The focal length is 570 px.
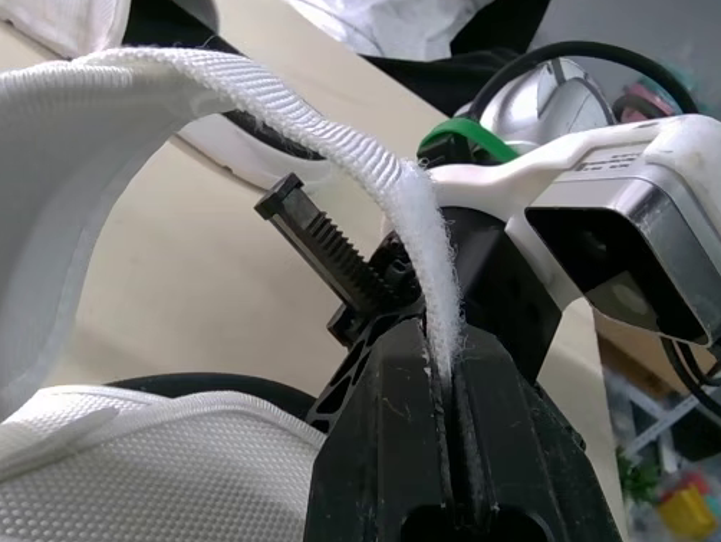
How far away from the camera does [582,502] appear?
0.060 m

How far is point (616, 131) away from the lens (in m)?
0.134

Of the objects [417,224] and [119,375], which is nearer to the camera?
[417,224]

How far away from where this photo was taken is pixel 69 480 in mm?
99

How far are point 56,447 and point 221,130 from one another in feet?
0.685

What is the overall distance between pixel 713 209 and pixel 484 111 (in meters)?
0.093

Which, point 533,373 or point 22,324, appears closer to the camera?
point 22,324

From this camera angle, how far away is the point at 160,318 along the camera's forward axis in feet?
0.658

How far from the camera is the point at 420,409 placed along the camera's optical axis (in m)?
0.067

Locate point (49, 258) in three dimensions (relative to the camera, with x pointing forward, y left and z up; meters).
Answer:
(0.107, 0.058, 0.002)

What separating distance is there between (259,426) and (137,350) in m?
0.083

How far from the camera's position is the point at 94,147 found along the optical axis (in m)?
0.093

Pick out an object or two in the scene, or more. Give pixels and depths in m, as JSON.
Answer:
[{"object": "white woven sandal strap", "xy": [134, 79], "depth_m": 0.083}]

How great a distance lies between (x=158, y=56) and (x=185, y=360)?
13.1 centimetres

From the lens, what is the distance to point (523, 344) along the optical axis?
0.503 ft

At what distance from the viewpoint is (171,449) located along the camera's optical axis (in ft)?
0.368

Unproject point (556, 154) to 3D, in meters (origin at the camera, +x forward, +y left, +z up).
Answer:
(0.143, -0.050, 0.029)

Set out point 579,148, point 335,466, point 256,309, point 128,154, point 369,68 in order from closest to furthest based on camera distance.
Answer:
point 335,466 < point 128,154 < point 579,148 < point 256,309 < point 369,68
